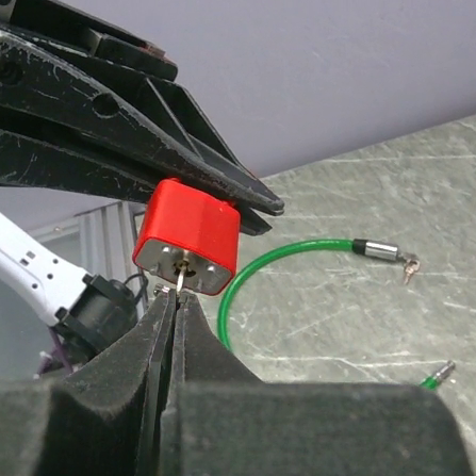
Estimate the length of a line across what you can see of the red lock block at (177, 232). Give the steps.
Actual span ≈ 3.3 cm
Edge pixels: (144, 218), (237, 259)
Span in the image = √((237 − 144)² + (259 − 218)²) = 102 px
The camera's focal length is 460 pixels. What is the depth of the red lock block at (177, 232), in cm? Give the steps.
Depth = focal length × actual span ÷ span in the image = 460 × 3.3 ÷ 102 = 14.9 cm
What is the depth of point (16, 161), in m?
0.162
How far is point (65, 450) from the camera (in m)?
0.038
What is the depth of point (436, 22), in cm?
67.9
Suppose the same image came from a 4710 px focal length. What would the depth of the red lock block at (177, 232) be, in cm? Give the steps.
Depth = focal length × actual span ÷ span in the image = 4710 × 3.3 ÷ 102 = 152.4 cm
